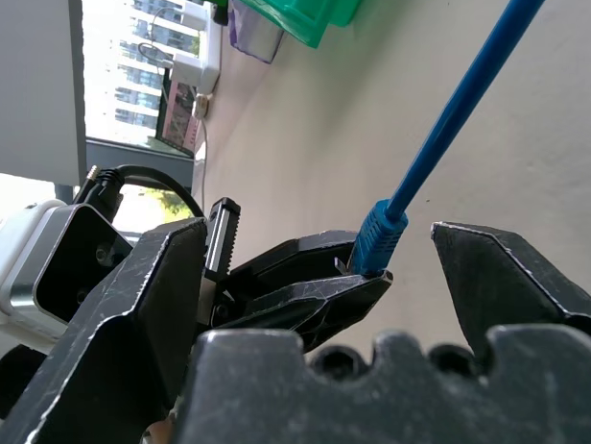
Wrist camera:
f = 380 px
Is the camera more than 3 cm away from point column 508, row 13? Yes.
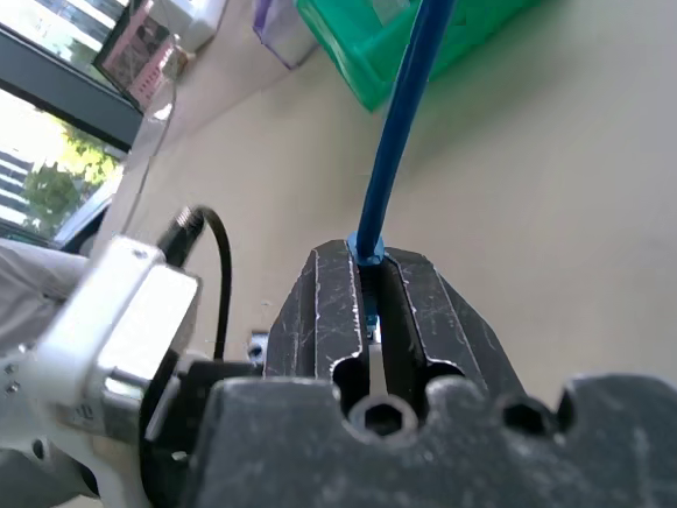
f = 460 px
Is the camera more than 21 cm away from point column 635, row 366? No.
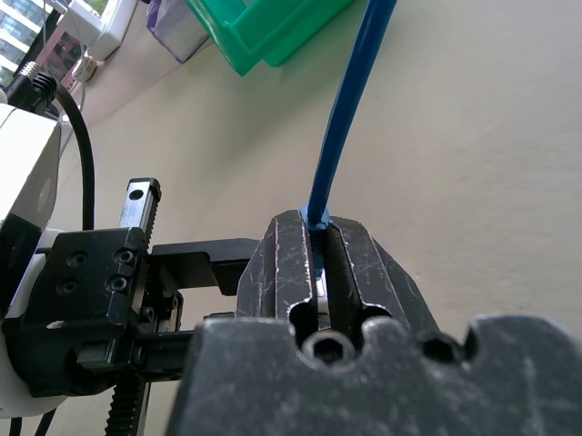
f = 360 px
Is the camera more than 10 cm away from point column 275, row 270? No.
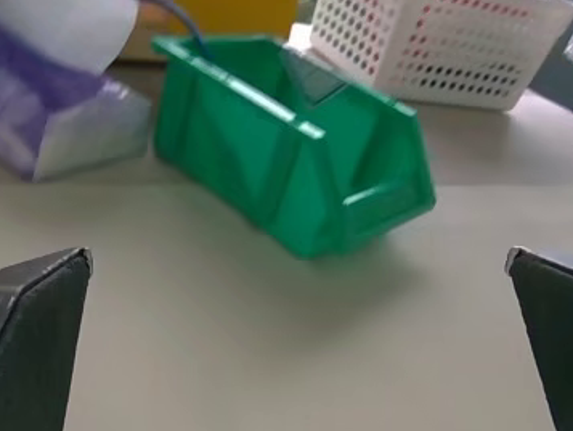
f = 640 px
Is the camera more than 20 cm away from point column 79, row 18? Yes.
